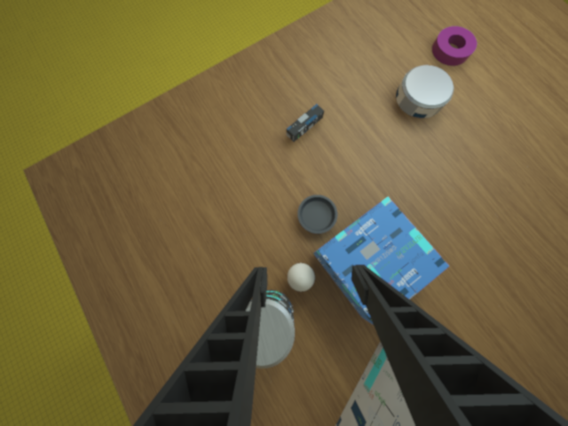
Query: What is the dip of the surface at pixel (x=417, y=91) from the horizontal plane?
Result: 0 deg
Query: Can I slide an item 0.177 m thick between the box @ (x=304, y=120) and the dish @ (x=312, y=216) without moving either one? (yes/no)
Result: no
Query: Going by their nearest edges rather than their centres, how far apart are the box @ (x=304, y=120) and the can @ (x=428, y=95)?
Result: 0.135 m
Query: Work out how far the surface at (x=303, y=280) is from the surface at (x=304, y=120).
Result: 0.262 m
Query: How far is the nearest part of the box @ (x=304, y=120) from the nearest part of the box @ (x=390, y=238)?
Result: 0.172 m
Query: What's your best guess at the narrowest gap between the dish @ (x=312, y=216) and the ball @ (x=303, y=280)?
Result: 0.050 m
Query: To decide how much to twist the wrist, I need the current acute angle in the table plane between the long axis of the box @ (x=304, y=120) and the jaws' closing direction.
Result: 41 deg
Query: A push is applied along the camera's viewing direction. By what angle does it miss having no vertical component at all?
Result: 77 deg
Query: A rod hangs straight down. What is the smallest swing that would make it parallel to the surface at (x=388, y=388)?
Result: 0 deg
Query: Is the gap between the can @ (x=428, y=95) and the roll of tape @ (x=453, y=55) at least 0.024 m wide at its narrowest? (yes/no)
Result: yes
